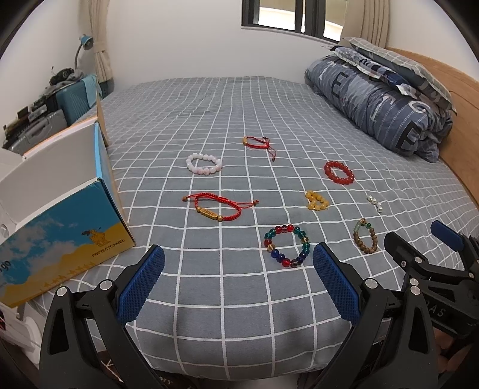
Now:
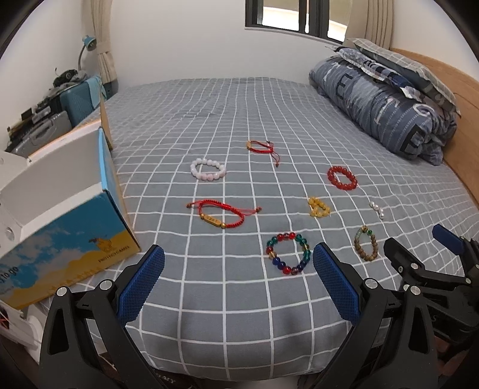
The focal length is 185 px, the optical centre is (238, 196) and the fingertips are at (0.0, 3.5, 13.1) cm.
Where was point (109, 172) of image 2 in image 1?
[104, 165]
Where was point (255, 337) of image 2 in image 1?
[255, 333]
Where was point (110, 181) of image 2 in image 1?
[105, 174]
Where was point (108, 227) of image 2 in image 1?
[102, 219]
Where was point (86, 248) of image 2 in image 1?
[79, 241]
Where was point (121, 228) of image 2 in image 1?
[116, 220]
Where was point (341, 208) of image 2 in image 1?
[339, 201]
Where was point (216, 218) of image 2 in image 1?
[213, 211]
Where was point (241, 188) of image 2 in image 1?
[237, 182]
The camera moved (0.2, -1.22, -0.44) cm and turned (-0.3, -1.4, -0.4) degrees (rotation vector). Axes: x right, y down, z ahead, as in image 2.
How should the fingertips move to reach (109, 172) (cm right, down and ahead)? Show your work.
Match in image 1: (104, 165)
Lens distortion: too large to triangulate
Depth by eye ≈ 21.1 cm
Right of the camera ≈ -18.1 cm
Down from the camera ≈ -3.4 cm
From the fingertips = (right, down, depth) - fingertips = (-18.1, -3.4, 21.1) - (0.0, 3.5, 13.1) = (-18.1, -6.9, 8.0) cm
Would the fingertips close on that exact spot? no
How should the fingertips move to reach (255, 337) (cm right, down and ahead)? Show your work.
Match in image 1: (255, 333)
Lens distortion: too large to triangulate
Depth by eye ≈ 15.1 cm
Right of the camera ≈ 1.8 cm
Down from the camera ≈ 14.8 cm
From the fingertips = (right, down, depth) - fingertips = (1.8, 14.8, 15.1) - (0.0, 3.5, 13.1) = (1.8, 11.3, 2.0) cm
Would the fingertips close on that exact spot? no
